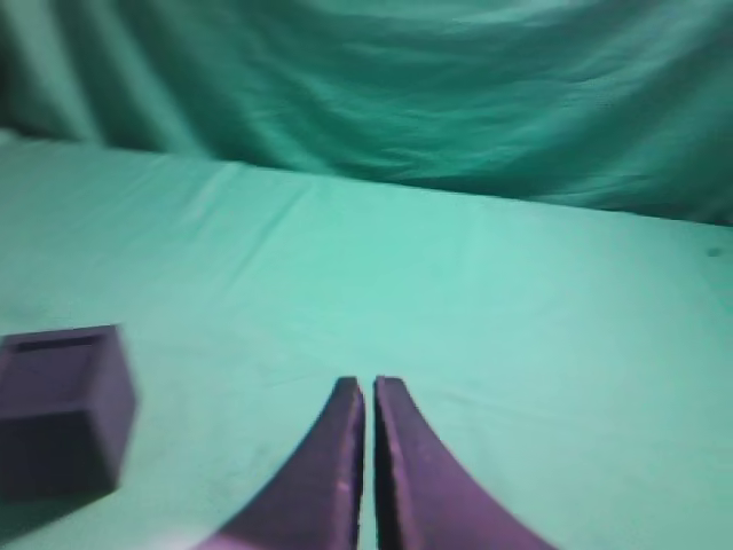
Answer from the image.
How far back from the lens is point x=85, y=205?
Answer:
73.2 cm
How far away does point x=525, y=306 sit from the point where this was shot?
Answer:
54.9 cm
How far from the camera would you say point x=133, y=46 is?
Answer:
81.2 cm
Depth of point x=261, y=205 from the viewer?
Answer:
72.4 cm
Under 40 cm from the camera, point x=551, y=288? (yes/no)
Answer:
No
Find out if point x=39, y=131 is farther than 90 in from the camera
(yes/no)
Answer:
No
